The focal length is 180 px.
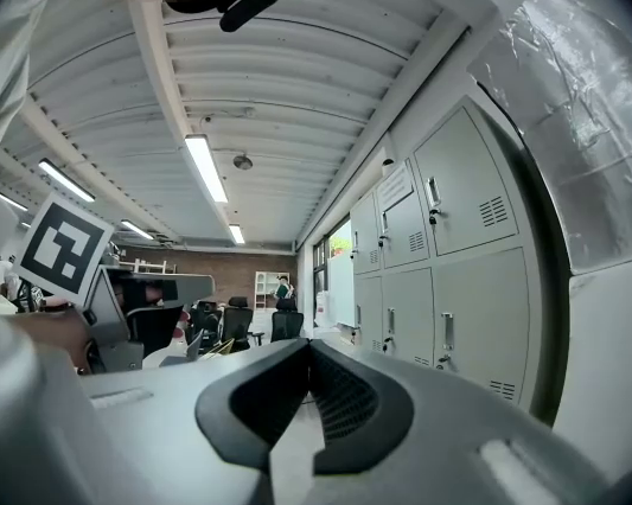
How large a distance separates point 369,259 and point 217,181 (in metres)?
1.89

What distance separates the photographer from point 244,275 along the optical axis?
15.358ft

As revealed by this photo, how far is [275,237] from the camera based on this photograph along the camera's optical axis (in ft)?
15.10

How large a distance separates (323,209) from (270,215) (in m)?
1.22

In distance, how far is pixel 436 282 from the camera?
0.51 metres

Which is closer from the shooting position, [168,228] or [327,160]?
[327,160]

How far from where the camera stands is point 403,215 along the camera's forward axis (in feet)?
2.22

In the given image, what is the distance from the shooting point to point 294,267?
5.11 m

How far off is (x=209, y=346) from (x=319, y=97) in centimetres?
341.7

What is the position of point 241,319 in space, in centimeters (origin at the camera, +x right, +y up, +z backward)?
(-110.7, -99.8, -244.7)

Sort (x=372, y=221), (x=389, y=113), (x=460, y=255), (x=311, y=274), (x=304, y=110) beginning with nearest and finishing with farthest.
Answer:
(x=460, y=255) → (x=372, y=221) → (x=389, y=113) → (x=304, y=110) → (x=311, y=274)

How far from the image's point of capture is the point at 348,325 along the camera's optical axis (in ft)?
9.08

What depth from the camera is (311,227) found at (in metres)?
3.81

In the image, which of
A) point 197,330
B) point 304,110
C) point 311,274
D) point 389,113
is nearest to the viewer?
point 389,113

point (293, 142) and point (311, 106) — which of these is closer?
point (311, 106)

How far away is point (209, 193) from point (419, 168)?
2560mm

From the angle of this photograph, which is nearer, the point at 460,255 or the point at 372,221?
the point at 460,255

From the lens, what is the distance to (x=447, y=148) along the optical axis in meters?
0.45

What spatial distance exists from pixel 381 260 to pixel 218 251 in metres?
4.97

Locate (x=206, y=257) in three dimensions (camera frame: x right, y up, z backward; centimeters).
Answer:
(-310.2, -15.3, -461.5)

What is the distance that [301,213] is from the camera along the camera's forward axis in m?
3.59

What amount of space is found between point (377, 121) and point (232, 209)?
2.91 meters

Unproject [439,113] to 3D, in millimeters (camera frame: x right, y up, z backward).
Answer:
(811, 911, -860)
